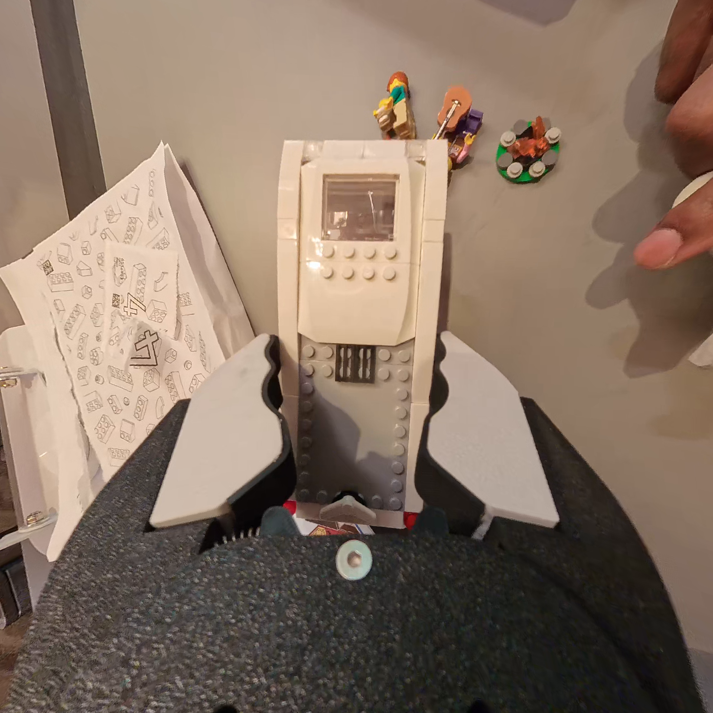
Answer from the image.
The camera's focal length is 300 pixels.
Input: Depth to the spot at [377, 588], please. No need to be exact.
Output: 5 centimetres
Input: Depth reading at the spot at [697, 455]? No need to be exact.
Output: 16 centimetres
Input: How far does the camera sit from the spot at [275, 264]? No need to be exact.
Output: 22 centimetres
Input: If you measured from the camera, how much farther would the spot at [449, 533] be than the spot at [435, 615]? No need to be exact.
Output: 3 centimetres
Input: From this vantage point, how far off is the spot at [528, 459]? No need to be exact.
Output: 7 centimetres
